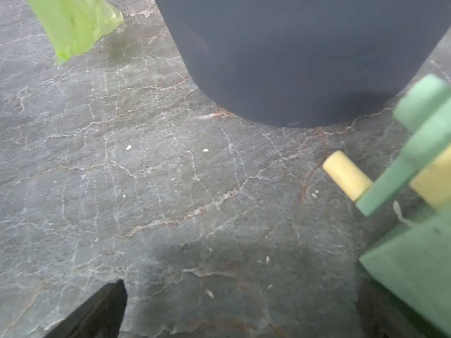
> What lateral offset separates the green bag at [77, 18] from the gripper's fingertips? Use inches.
My estimate is 3.2 in to the left.
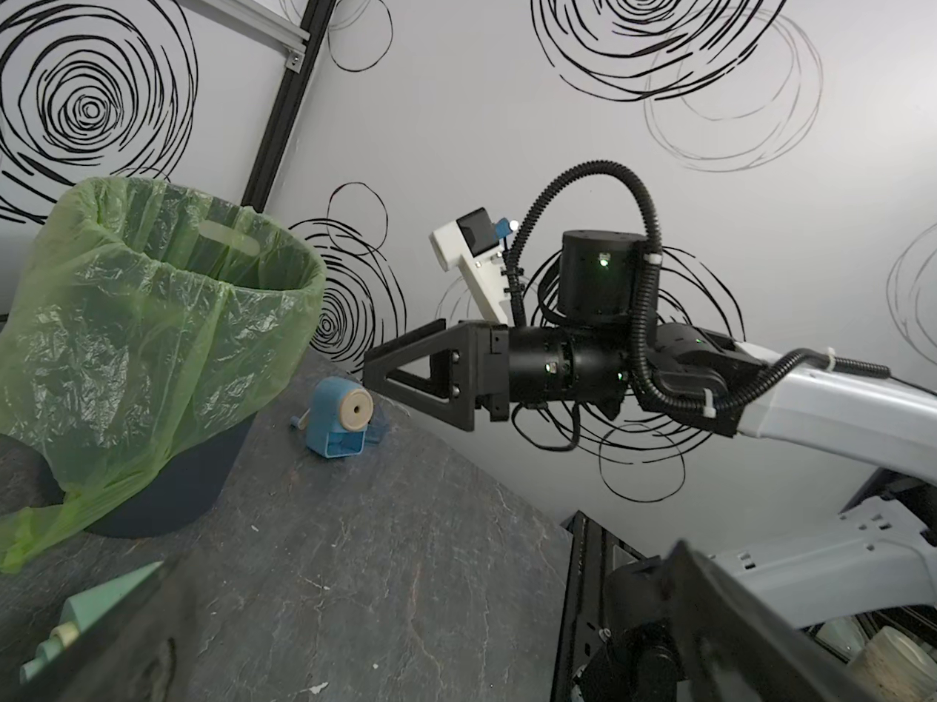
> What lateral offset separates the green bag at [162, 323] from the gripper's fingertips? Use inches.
My estimate is 7.0 in to the left.
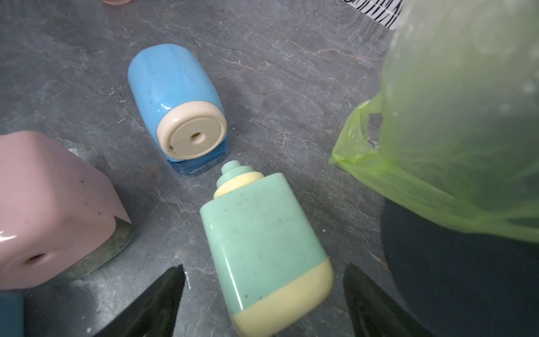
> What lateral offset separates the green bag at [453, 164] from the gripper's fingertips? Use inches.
My estimate is 2.6 in to the right.
